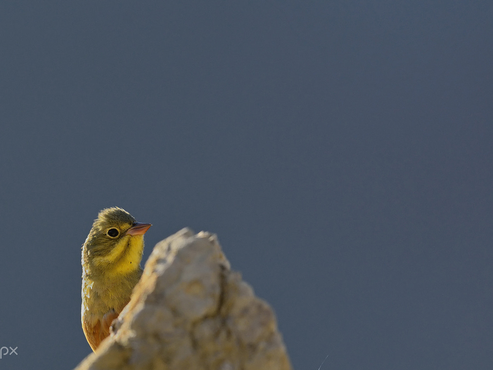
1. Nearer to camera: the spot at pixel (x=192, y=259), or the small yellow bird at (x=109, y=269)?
the spot at pixel (x=192, y=259)
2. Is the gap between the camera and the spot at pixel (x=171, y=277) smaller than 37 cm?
yes
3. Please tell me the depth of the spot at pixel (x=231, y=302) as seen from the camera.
about 24.2 cm
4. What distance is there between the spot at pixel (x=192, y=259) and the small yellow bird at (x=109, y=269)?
about 17.0 cm
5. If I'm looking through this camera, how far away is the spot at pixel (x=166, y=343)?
about 24.0 cm
